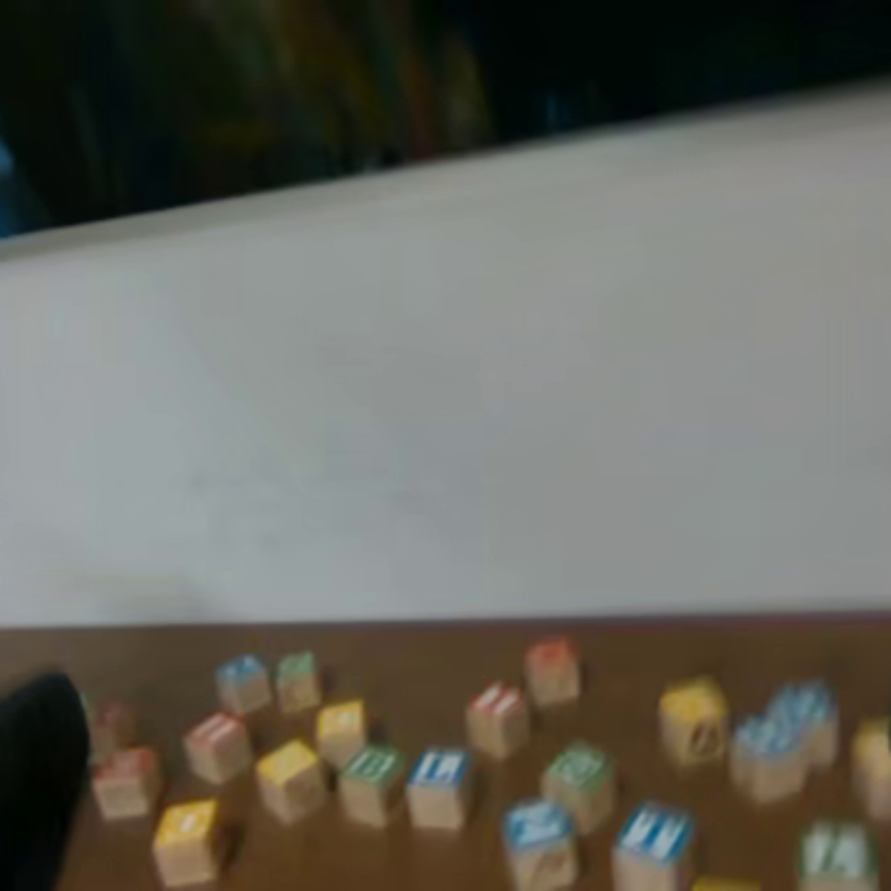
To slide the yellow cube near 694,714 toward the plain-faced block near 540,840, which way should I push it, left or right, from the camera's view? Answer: left
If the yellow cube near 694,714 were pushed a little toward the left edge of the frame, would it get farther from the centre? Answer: no
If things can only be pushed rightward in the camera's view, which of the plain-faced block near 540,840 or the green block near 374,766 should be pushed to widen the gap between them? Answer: the plain-faced block
